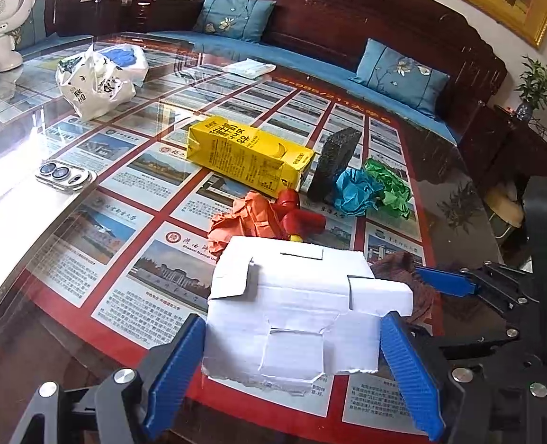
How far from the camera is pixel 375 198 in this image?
29.1cm

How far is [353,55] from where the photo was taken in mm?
1517

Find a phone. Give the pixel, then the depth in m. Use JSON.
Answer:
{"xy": [65, 175], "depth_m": 0.211}

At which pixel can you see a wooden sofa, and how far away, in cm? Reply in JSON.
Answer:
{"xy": [339, 22], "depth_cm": 143.7}

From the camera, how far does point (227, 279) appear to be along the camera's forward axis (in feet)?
0.39

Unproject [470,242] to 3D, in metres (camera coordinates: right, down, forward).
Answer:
(0.269, 0.024, 0.335)

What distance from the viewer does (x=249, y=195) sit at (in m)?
0.20

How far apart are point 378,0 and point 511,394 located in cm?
191.9

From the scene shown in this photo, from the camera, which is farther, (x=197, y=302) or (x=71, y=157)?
(x=71, y=157)

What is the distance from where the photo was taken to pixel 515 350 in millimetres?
95

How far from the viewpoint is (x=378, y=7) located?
130.0cm

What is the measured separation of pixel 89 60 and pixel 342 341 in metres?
0.47

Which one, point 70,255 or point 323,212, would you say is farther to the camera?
point 323,212

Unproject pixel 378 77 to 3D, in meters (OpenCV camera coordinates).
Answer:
(0.550, -0.796, 1.371)

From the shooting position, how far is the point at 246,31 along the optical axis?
5.077 feet

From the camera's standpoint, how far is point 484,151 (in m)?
1.03

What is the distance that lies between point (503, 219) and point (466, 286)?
150.2cm

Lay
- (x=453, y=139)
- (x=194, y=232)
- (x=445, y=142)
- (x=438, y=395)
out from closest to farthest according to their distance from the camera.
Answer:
(x=438, y=395) < (x=194, y=232) < (x=445, y=142) < (x=453, y=139)

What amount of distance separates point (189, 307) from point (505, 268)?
0.797 feet

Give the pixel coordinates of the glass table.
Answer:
(55, 353)

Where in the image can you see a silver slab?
(8, 249)
